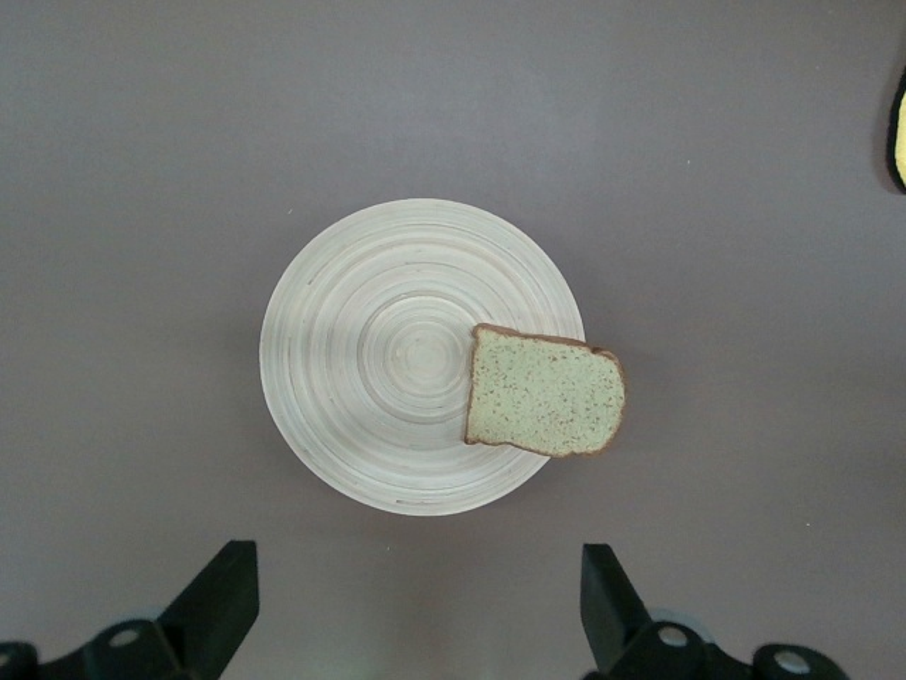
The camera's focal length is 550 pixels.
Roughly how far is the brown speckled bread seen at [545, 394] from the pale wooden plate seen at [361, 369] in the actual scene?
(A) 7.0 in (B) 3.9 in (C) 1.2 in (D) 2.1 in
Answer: A
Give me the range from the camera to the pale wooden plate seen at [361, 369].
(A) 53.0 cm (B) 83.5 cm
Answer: A
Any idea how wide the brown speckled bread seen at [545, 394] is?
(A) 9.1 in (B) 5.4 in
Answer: B
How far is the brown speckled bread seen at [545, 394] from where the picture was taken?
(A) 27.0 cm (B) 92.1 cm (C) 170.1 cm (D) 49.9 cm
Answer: D
